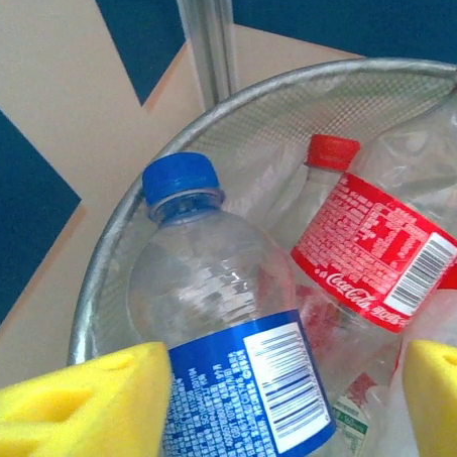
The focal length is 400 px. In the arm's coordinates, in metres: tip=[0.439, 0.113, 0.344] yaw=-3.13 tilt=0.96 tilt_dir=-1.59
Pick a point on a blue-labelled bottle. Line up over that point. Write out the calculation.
Blue-labelled bottle: pixel (229, 346)
Spot straight below the gripper: (282, 378)
Error right in the image ≈ -0.016 m
Error up in the image ≈ 0.008 m
Image right, in the arm's axes = (cos(yaw), sin(yaw)) = (cos(-3.13), sin(-3.13)) = (-1.000, -0.012)
Image up, in the arm's axes = (-sin(yaw), cos(yaw)) = (0.012, -1.000)
Move = error right × image right + error up × image up = -0.016 × (-1.000, -0.012) + 0.008 × (0.012, -1.000) = (0.016, -0.008) m
Goal = tip + move = (0.439, 0.113) + (0.016, -0.008) = (0.455, 0.105) m
Length of the move = √(0.016² + (-0.008)²) = 0.018 m
Lined up before moving (within 0.02 m)? 0.018 < 0.02, so yes
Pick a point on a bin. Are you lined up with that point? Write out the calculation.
Bin: pixel (259, 92)
Spot straight below the gripper: (282, 378)
Error right in the image ≈ -0.008 m
Error up in the image ≈ 0.131 m
Image right, in the arm's axes = (cos(yaw), sin(yaw)) = (cos(-3.13), sin(-3.13)) = (-1.000, -0.012)
Image up, in the arm's axes = (-sin(yaw), cos(yaw)) = (0.012, -1.000)
Move = error right × image right + error up × image up = -0.008 × (-1.000, -0.012) + 0.131 × (0.012, -1.000) = (0.010, -0.131) m
Goal = tip + move = (0.439, 0.113) + (0.010, -0.131) = (0.449, -0.018) m
Length of the move = √(0.010² + (-0.131)²) = 0.131 m
Lined up (within 0.02 m)? 0.131 ≥ 0.02, so no
